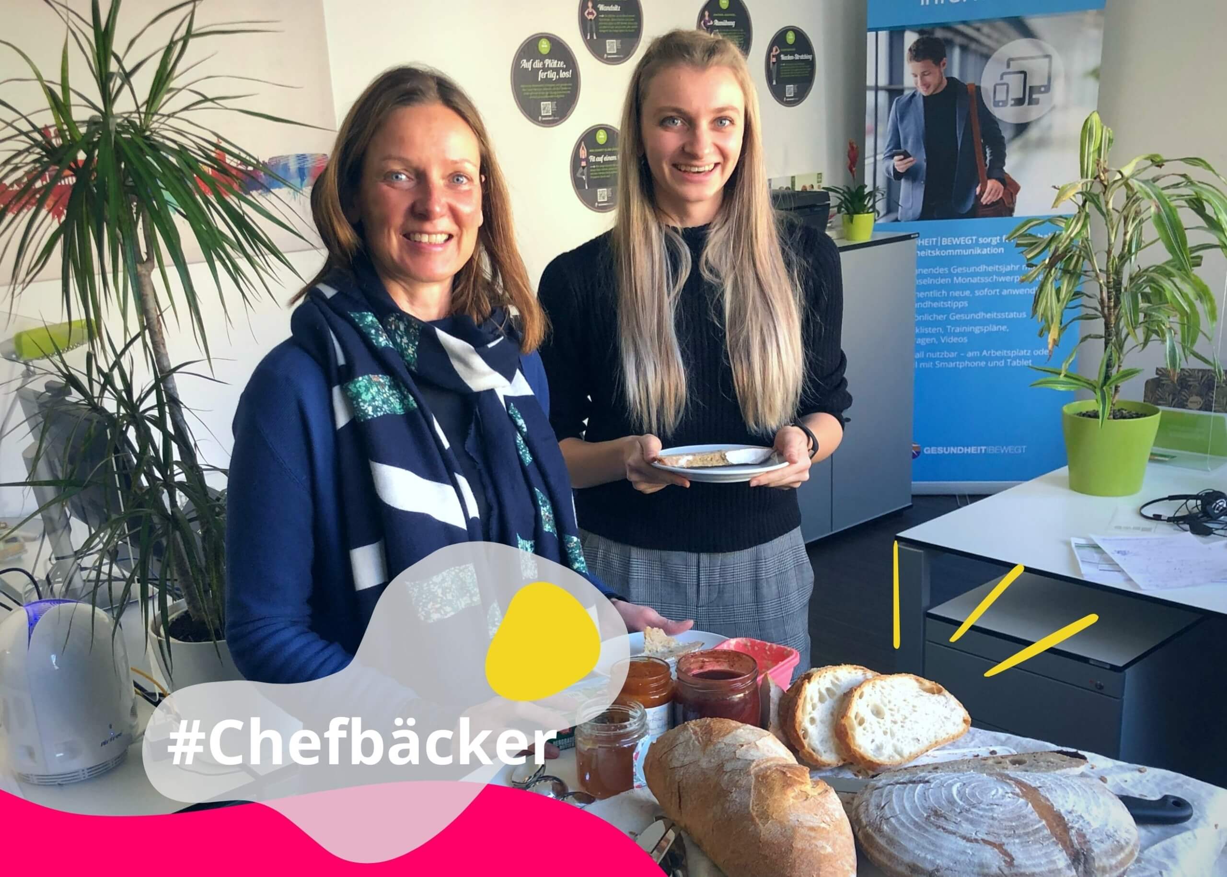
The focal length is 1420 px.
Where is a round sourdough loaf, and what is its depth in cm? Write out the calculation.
Pixel: (994, 825)
Opposite edges: (851, 818), (1136, 830)
Size in pixels = √((1136 − 851)² + (830 − 818)²) = 285 px
True size ≈ 24.1 cm
Depth = focal length × true size ÷ size in pixels = 1420 × 24.1 ÷ 285 = 120.1 cm
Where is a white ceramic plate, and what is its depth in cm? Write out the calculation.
Pixel: (721, 469)
Opposite edges: (653, 463), (787, 464)
Size in pixels = √((787 − 653)² + (464 − 463)²) = 134 px
True size ≈ 16.5 cm
Depth = focal length × true size ÷ size in pixels = 1420 × 16.5 ÷ 134 = 174.9 cm
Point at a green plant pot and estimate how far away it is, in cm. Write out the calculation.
Pixel: (1108, 449)
Opposite edges: (1070, 482), (1157, 408)
Size in pixels = √((1157 − 1070)² + (482 − 408)²) = 114 px
True size ≈ 19.6 cm
Depth = focal length × true size ÷ size in pixels = 1420 × 19.6 ÷ 114 = 244.1 cm
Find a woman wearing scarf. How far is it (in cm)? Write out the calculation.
Pixel: (393, 392)
Opposite edges: (334, 672), (457, 87)
Size in pixels = √((457 − 334)² + (672 − 87)²) = 598 px
True size ≈ 61.4 cm
Depth = focal length × true size ÷ size in pixels = 1420 × 61.4 ÷ 598 = 145.8 cm
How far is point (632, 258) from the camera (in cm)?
190.4
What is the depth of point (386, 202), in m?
1.441
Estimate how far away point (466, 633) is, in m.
1.487
